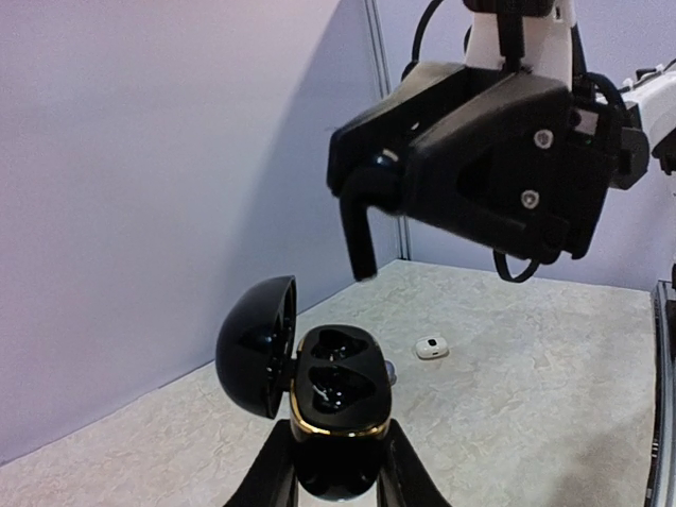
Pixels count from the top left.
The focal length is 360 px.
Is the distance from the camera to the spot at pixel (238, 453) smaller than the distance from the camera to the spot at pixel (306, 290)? Yes
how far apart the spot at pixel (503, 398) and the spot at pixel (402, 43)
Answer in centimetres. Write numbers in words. Ninety-one centimetres
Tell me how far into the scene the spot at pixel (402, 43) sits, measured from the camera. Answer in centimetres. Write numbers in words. Eighty-nine centimetres
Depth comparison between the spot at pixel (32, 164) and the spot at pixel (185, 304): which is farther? The spot at pixel (185, 304)
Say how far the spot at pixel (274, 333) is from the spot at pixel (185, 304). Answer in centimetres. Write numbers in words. Sixty-one centimetres
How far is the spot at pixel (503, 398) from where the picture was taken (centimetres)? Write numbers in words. Forty-four centimetres
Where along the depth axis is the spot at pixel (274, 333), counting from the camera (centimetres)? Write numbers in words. Eight centimetres
